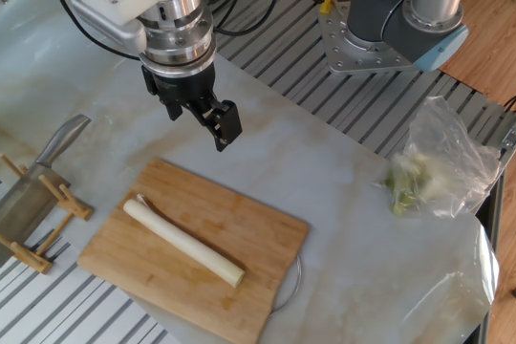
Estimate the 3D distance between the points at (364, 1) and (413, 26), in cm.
13.3
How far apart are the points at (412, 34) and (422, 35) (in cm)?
2.2
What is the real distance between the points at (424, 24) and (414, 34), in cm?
3.2
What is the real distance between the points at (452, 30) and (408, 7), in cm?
9.4
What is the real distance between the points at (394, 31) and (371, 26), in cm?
6.3
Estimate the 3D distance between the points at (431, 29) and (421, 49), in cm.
5.1
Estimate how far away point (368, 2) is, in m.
0.912
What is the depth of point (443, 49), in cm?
84.7
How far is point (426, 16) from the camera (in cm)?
81.2
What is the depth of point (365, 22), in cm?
95.1
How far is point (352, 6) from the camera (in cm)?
96.7
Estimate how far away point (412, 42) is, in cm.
87.3
